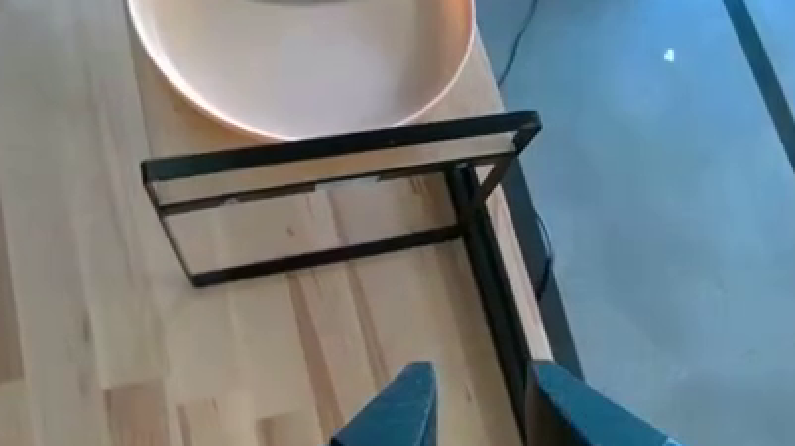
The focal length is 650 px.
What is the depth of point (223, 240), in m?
0.470
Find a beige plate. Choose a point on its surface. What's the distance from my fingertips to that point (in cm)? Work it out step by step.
Where the fingertips would meet: at (487, 389), depth ~ 10.9 cm
Beige plate: at (300, 70), depth ~ 35.6 cm
Ahead = object depth - fingertip depth = 35.6 - 10.9 = 24.7 cm
Right of the fingertips ~ -8.0 cm
Down from the fingertips ~ -13.4 cm
Distance = sqrt(ahead**2 + right**2 + down**2) = sqrt(24.7**2 + (-8.0)**2 + (-13.4)**2) = 29.2 cm
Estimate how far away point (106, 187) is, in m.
0.461
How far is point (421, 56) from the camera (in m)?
0.376
